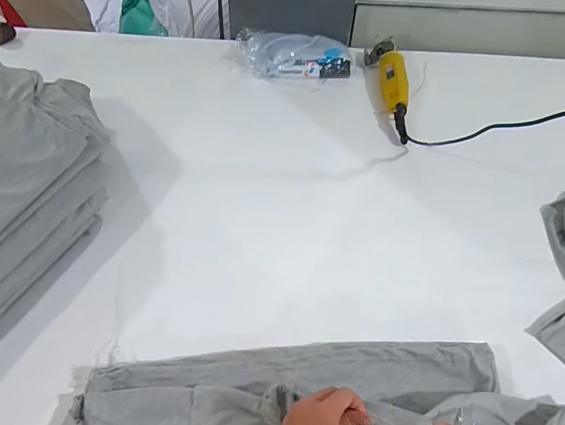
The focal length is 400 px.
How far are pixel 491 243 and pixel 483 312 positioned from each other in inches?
5.51

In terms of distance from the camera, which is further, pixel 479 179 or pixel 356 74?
pixel 356 74

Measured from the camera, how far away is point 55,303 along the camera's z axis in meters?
0.620

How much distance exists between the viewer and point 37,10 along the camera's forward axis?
64.05 inches

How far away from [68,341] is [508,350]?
0.666 m

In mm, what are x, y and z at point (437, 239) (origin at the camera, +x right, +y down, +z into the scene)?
(281, 49, 727)

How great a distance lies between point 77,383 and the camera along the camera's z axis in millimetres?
558

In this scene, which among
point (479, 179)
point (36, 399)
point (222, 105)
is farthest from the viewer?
point (222, 105)

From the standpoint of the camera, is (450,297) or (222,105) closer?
(450,297)

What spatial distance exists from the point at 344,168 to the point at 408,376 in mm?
418

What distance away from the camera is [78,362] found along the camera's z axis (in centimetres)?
57.8

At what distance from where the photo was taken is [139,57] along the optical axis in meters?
0.997

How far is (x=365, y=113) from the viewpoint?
3.036 feet

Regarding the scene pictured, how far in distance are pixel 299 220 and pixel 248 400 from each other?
1.075 ft

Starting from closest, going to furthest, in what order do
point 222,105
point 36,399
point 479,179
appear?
point 36,399 → point 479,179 → point 222,105

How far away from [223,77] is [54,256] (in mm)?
577

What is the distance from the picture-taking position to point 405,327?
661 mm

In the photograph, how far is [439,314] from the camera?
658 mm

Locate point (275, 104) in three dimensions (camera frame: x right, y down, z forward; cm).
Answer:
(-1.6, -24.8, 92.6)

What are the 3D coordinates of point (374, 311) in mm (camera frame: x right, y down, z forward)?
(156, 167, 679)

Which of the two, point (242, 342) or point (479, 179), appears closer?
point (242, 342)

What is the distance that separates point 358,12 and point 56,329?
110.3cm

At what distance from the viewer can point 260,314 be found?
66.4 cm
